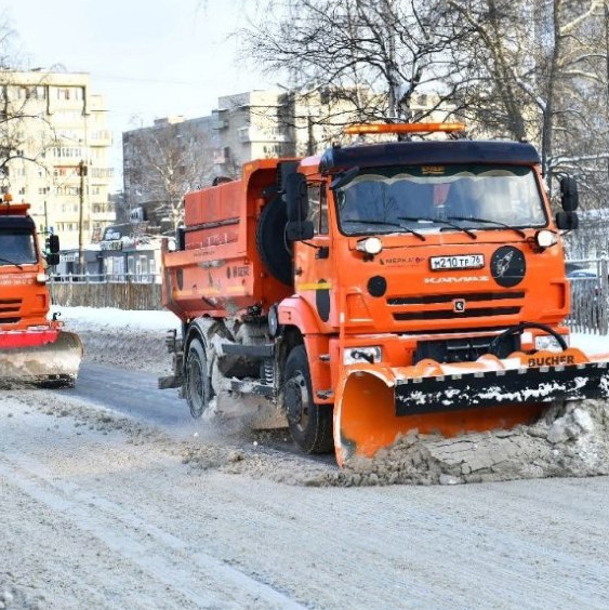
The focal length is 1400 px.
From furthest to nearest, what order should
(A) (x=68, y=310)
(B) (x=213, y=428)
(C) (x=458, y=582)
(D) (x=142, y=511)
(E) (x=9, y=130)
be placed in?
(E) (x=9, y=130), (A) (x=68, y=310), (B) (x=213, y=428), (D) (x=142, y=511), (C) (x=458, y=582)

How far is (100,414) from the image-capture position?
48.9 feet

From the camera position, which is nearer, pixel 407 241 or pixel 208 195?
pixel 407 241

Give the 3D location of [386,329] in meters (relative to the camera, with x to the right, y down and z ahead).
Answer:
(0.62, 0.18, 10.54)

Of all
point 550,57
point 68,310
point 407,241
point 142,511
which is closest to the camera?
point 142,511

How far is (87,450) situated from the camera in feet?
39.5

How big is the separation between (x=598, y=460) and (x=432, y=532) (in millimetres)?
2365

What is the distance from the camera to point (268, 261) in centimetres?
1258

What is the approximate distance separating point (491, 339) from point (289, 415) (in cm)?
191

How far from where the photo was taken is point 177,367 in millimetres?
15480

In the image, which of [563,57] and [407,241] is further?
[563,57]

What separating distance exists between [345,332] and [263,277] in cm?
224

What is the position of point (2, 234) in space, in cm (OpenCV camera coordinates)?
(-436, -102, 2033)

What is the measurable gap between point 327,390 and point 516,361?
1679mm

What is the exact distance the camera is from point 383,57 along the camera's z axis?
26.3 m

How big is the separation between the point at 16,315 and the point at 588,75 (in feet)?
54.8

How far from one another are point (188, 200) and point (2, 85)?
41.9 m

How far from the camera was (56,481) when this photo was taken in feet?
33.4

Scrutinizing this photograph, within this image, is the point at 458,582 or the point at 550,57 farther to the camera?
the point at 550,57

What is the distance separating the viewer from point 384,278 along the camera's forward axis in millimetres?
10513

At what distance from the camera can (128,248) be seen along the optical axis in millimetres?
72563

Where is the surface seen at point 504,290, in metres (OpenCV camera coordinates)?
(1.54, -0.11, 10.78)

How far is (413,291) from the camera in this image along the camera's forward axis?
10542mm
